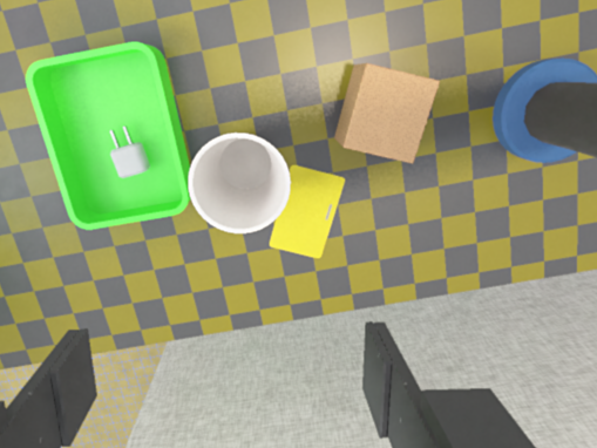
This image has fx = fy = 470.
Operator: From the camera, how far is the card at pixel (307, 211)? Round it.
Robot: 47 centimeters
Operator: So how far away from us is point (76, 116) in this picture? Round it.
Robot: 43 centimeters
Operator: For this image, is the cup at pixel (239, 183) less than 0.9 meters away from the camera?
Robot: yep
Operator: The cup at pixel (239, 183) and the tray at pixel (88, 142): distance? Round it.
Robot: 15 centimeters
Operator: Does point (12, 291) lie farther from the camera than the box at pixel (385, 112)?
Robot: yep
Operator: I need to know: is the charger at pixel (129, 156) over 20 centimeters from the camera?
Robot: yep
